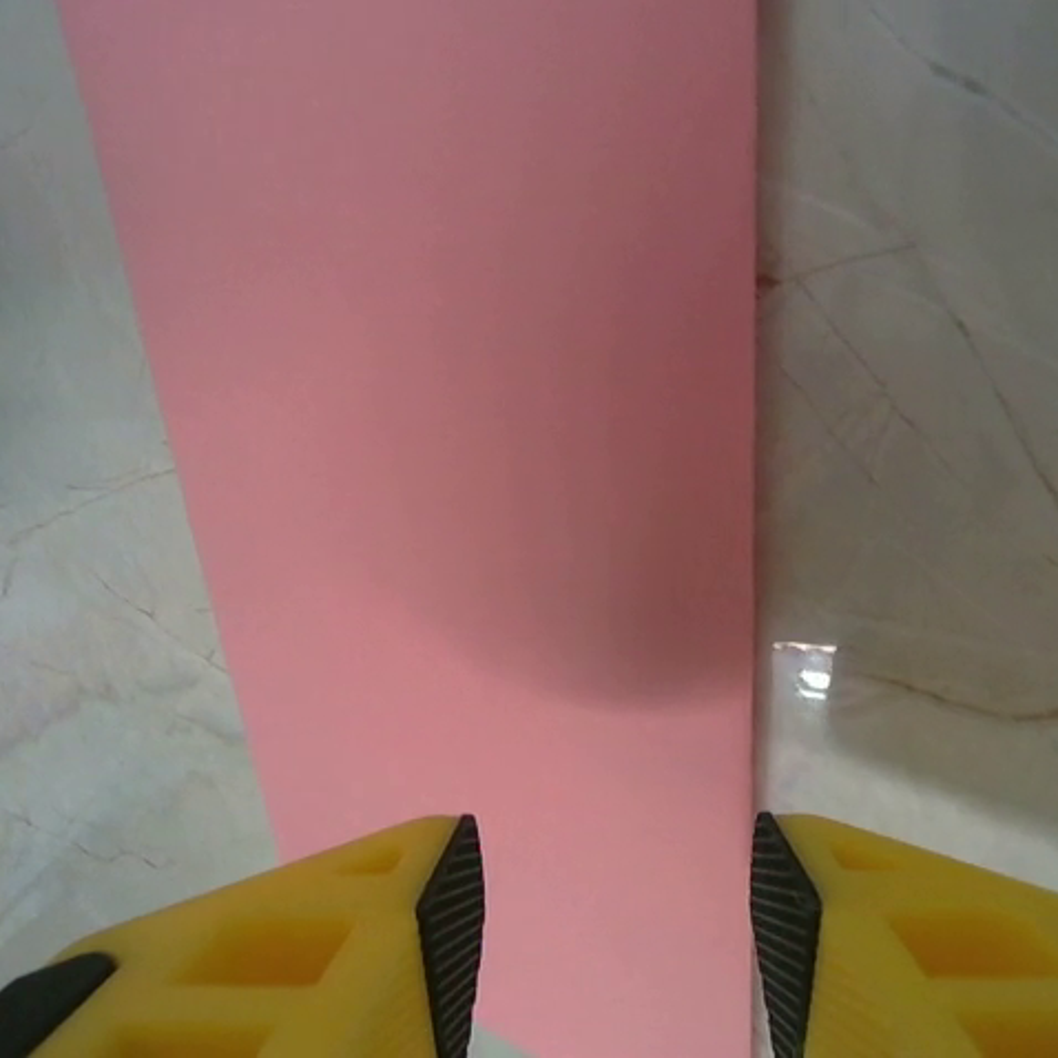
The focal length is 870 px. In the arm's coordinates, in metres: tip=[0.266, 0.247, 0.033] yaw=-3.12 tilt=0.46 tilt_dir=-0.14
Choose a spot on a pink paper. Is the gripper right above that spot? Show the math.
Pink paper: at (437, 237)
Spot straight below the gripper: (694, 738)
Error right in the picture ≈ -0.033 m
Error up in the picture ≈ 0.061 m
Picture right, in the arm's axes = (cos(yaw), sin(yaw)) = (cos(-3.12), sin(-3.12)) = (-1.000, -0.022)
Picture up, in the arm's axes = (-sin(yaw), cos(yaw)) = (0.022, -1.000)
Move = error right * picture right + error up * picture up = -0.033 * (-1.000, -0.022) + 0.061 * (0.022, -1.000) = (0.034, -0.060) m
New position = tip + move = (0.266, 0.247) + (0.034, -0.060) = (0.300, 0.187) m
Distance to move = sqrt(0.034^2 + (-0.060)^2) = 0.069 m
Lined up (within 0.02 m)? 0.069 >= 0.02, so no
